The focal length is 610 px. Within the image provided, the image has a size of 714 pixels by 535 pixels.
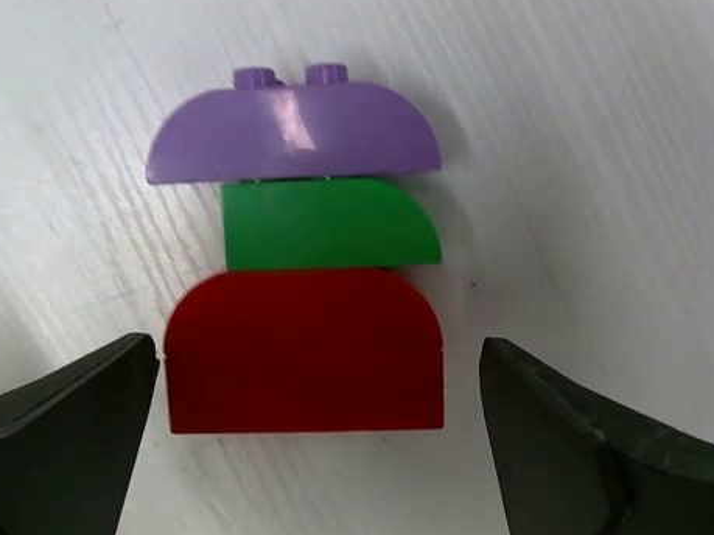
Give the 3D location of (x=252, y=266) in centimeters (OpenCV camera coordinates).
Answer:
(-2.4, 0.0, 13.9)

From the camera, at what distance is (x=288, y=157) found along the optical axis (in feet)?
0.436

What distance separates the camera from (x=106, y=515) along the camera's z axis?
0.394ft

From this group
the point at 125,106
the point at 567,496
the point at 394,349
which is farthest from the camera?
the point at 125,106

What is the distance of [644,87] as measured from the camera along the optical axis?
159 mm

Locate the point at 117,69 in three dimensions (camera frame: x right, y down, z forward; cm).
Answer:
(-6.3, -5.2, 15.9)

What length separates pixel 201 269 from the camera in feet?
0.547

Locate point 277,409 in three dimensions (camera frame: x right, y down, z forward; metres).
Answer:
(-0.018, 0.033, 0.141)

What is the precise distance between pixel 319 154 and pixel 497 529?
0.400ft

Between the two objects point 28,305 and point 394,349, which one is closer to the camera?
point 394,349

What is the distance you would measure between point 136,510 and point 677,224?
6.84 inches

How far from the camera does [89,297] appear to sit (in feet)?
0.552

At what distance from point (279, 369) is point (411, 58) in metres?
0.085

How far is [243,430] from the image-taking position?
142 mm

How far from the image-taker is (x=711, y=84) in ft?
0.522

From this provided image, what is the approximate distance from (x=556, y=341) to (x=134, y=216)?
0.395 feet

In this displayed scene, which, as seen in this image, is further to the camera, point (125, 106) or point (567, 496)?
point (125, 106)

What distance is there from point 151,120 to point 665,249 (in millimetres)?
141

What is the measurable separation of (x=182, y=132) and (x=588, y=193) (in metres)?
0.104

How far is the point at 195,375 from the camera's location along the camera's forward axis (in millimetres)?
140

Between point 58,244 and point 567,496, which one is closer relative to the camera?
point 567,496

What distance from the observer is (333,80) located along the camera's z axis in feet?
0.464

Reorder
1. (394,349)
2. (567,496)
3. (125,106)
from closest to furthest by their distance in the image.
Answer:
(567,496), (394,349), (125,106)
